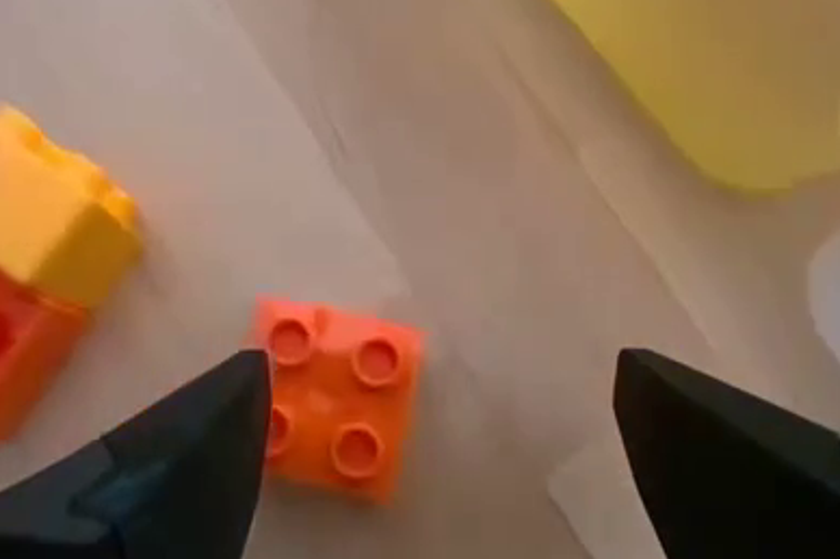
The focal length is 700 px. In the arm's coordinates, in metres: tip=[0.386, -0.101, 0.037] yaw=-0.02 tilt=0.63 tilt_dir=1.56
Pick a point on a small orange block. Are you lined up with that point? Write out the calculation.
Small orange block: pixel (345, 354)
Spot straight below the gripper: (427, 412)
Offset right in the picture: about -0.016 m
Offset up in the picture: about 0.010 m
Picture right, in the arm's axes = (cos(yaw), sin(yaw)) = (cos(-0.02), sin(-0.02)) = (1.000, -0.020)
Picture up, in the arm's axes = (-sin(yaw), cos(yaw)) = (0.020, 1.000)
Move = offset right * picture right + offset up * picture up = -0.016 * (1.000, -0.020) + 0.010 * (0.020, 1.000) = (-0.016, 0.010) m
New position = tip + move = (0.386, -0.101) + (-0.016, 0.010) = (0.370, -0.091) m
Length of the move = sqrt((-0.016)^2 + 0.010^2) = 0.019 m
Lined up (within 0.02 m)? 0.019 < 0.02, so yes
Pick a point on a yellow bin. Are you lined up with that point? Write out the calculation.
Yellow bin: pixel (754, 40)
Spot straight below the gripper: (427, 412)
Offset right in the picture: about 0.066 m
Offset up in the picture: about 0.073 m
Picture right, in the arm's axes = (cos(yaw), sin(yaw)) = (cos(-0.02), sin(-0.02)) = (1.000, -0.020)
Picture up, in the arm's axes = (-sin(yaw), cos(yaw)) = (0.020, 1.000)
Move = offset right * picture right + offset up * picture up = 0.066 * (1.000, -0.020) + 0.073 * (0.020, 1.000) = (0.067, 0.072) m
New position = tip + move = (0.386, -0.101) + (0.067, 0.072) = (0.453, -0.029) m
Length of the move = sqrt(0.067^2 + 0.072^2) = 0.098 m
Lined up (within 0.02 m)? 0.098 >= 0.02, so no
